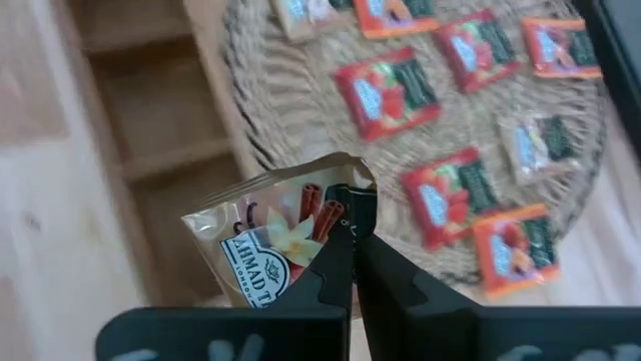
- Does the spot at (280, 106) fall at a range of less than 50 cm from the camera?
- Yes.
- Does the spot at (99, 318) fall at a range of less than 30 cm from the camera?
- Yes.
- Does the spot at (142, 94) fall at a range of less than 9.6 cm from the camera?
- No.
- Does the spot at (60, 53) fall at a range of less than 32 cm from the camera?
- Yes.
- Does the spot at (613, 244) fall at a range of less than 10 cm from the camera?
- No.
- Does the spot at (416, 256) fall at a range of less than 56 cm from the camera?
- Yes.
